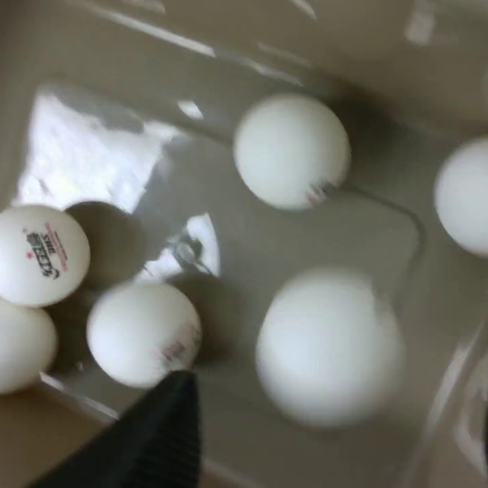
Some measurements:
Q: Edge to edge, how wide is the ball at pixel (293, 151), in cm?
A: Probably around 3.9 cm.
